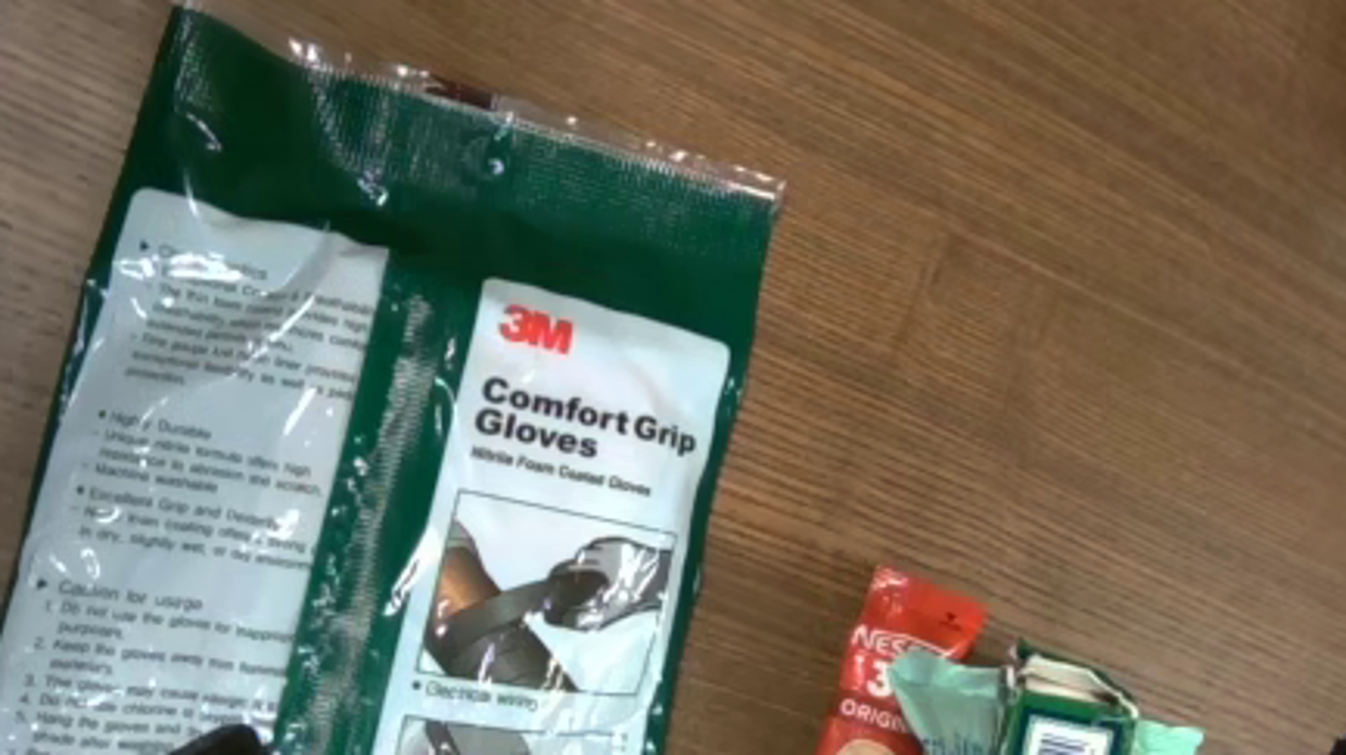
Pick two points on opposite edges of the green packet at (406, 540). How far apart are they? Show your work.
Real size ≈ 13.4 cm
Edge pixels: (44, 445), (688, 615)
Size in the image = √((688 − 44)² + (615 − 445)²) = 666 px
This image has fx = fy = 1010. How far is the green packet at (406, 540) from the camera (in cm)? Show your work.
Distance = focal length × real size / size in the image = 1010 × 13.4 / 666 = 20.3 cm
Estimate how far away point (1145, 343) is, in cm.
29.8
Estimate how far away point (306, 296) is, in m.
0.212
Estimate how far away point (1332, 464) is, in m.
0.320
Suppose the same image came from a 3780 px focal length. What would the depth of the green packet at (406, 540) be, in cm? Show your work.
Distance = focal length × real size / size in the image = 3780 × 13.4 / 666 = 76.1 cm
